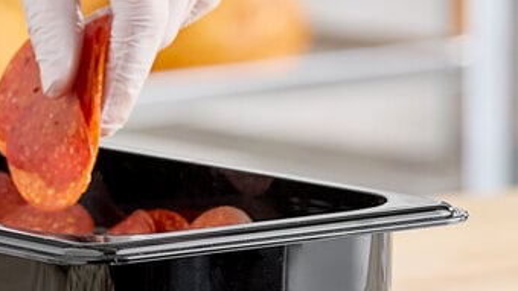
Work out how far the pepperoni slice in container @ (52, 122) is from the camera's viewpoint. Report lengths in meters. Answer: 1.13 meters or so.
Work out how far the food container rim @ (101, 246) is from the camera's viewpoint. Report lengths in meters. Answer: 1.00 meters or so.
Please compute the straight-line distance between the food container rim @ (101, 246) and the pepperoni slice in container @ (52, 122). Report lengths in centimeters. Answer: I'd say 13 centimeters.
